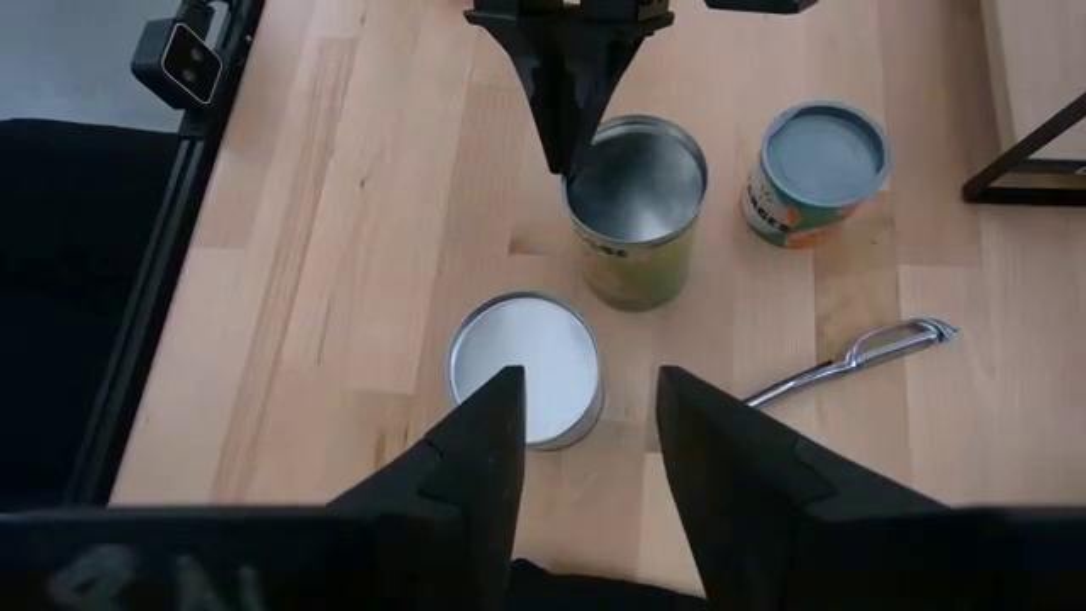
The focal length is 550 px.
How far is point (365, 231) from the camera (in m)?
0.377
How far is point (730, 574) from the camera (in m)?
0.074
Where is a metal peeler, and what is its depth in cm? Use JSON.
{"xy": [913, 333], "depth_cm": 31.1}
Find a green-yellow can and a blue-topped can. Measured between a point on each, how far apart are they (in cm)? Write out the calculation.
Green-yellow can: pixel (635, 189), depth: about 25.8 cm
Blue-topped can: pixel (820, 172), depth: about 29.6 cm
Offset across the image: about 10.9 cm
Depth offset = 29.6 - 25.8 = 3.8 cm
Straight-line distance = sqrt(offset across the image^2 + depth offset^2) = sqrt(10.9^2 + 3.8^2) = 11.5 cm
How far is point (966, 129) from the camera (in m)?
0.345
